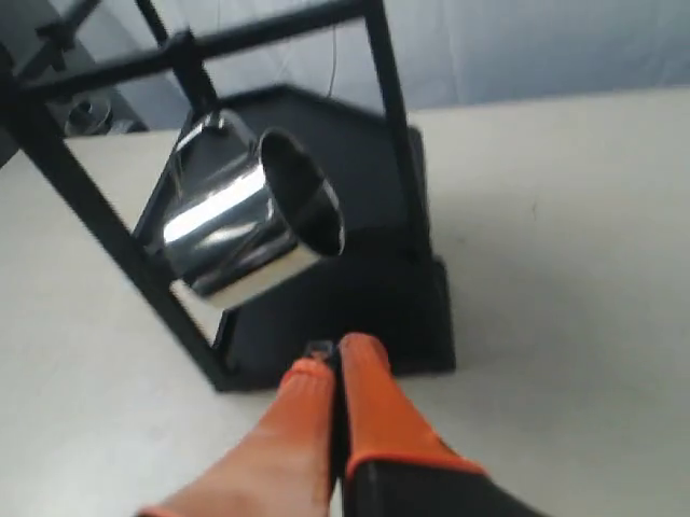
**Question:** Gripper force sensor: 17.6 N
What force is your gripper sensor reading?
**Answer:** My gripper force sensor reads 17.6 N.

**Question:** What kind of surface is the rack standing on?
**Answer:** A pale, plain, flat surface.

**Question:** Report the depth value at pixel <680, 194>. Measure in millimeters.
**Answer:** 531 mm.

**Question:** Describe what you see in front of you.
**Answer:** A shiny metal mug hangs tilted on a black rack standing on a pale surface, with orange and black gripper fingers in the foreground.

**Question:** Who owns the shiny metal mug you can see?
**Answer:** I can't tell from the photo who owns it.

